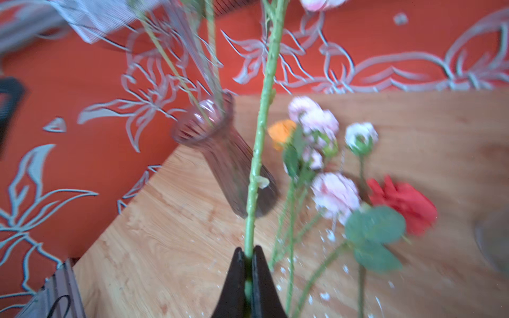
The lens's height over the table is 12.5 inches.
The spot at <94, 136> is 7.2 inches above the table.
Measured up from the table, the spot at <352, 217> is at 1.3 inches.
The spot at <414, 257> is 0.0 inches above the table.
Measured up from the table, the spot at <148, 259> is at 0.0 inches.
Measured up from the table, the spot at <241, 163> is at 5.2 inches.
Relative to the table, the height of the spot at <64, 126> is 9.5 inches.
